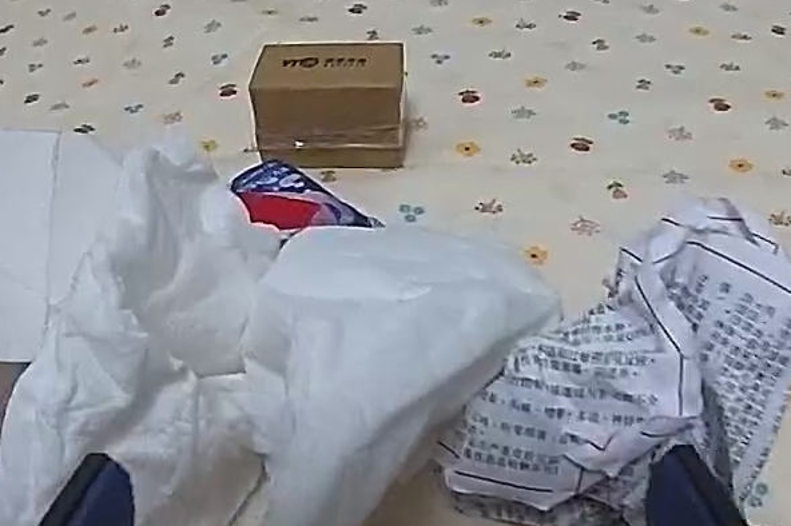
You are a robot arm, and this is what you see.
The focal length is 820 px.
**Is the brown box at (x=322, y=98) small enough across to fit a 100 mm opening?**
Yes.

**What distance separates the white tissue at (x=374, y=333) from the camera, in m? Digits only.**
0.126

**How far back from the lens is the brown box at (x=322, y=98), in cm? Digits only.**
24.3

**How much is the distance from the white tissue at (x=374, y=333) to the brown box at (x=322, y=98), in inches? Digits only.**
5.2

